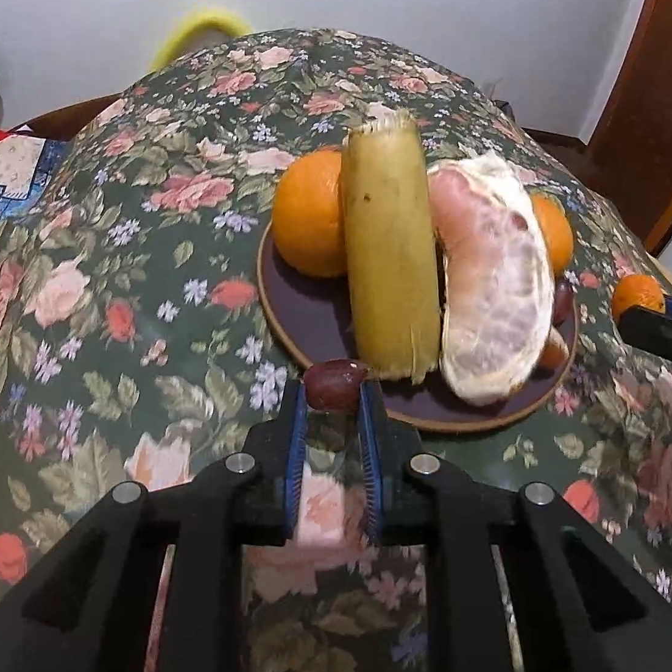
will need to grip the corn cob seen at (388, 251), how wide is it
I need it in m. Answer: ~0.035 m
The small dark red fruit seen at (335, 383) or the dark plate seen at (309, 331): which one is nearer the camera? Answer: The small dark red fruit
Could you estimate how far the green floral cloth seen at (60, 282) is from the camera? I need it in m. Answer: ~0.173 m
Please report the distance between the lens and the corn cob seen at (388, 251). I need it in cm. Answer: ~14.3 cm
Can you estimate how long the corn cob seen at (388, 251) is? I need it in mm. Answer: ~105 mm
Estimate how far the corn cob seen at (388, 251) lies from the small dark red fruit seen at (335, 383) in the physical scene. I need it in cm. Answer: ~5.5 cm
